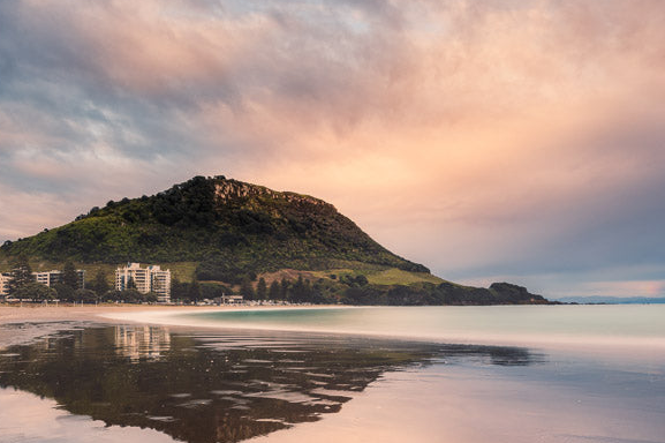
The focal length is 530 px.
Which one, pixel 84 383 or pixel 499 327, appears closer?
pixel 84 383

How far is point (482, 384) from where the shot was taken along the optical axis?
18.3m

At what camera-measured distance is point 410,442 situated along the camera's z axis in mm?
10809

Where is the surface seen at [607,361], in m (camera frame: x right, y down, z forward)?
(13.75, 7.05, 26.09)

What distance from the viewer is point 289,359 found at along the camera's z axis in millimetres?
25684

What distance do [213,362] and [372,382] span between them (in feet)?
27.6

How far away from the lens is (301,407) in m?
14.1

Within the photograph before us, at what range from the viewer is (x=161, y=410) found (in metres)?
13.6

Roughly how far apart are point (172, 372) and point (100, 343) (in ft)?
54.3

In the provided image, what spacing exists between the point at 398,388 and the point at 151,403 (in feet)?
25.1

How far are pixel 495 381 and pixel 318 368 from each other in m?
7.25

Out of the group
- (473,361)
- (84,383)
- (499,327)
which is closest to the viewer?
(84,383)

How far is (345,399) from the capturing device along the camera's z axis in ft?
50.2

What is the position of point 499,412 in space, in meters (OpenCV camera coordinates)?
(4.34, 4.97, 13.64)

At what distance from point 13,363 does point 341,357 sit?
14.5 meters

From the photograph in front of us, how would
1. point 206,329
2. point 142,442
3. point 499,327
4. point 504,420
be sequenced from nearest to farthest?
point 142,442, point 504,420, point 206,329, point 499,327

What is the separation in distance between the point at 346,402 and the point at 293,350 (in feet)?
52.7

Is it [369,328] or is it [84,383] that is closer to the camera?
[84,383]

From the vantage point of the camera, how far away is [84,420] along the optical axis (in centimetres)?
1251

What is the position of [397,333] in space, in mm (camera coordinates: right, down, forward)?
(6120, 10645, 49473)

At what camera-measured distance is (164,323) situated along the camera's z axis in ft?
224

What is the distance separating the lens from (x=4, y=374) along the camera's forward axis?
64.2 ft

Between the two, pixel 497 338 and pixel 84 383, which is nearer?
pixel 84 383
